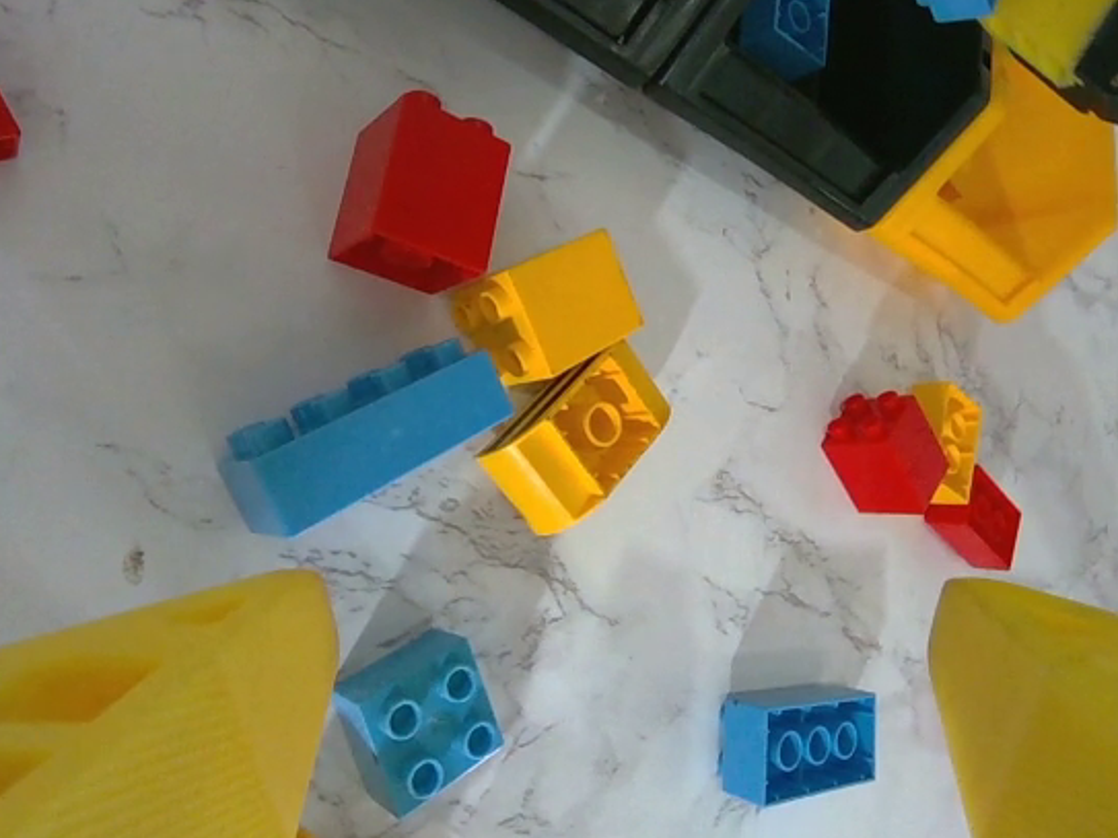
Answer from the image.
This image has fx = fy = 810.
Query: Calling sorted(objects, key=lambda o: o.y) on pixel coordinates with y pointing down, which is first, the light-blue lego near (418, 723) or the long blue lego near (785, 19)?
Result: the long blue lego
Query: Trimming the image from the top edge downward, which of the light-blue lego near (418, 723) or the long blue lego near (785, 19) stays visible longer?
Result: the light-blue lego
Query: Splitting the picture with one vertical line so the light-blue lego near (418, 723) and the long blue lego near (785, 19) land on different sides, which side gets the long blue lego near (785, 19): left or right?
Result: right
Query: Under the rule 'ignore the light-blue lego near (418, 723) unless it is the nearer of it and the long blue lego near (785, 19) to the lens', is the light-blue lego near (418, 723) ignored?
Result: no
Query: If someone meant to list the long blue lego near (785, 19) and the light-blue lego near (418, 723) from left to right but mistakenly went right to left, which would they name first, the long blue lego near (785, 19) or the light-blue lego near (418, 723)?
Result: the long blue lego
